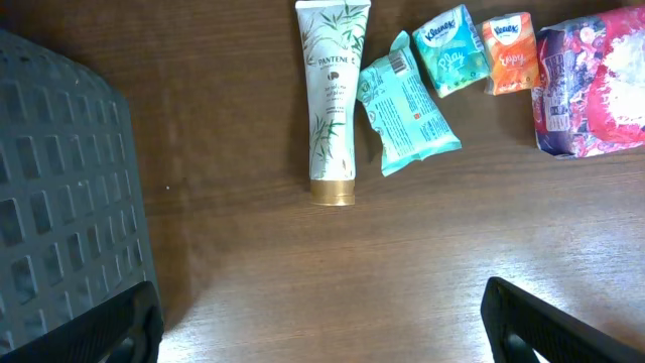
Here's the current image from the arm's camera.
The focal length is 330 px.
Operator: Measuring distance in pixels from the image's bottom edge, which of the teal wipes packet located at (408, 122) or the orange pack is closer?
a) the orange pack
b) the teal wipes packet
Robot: b
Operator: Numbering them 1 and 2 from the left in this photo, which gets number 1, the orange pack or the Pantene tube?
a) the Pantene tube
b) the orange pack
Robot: a
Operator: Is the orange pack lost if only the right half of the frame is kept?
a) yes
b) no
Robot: b
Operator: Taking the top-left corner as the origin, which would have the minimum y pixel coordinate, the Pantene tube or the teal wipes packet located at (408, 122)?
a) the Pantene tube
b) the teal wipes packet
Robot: a
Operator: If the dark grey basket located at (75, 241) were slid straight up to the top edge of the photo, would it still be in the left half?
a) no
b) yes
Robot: b
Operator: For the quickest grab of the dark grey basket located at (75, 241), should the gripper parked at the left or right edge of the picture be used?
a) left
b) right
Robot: a
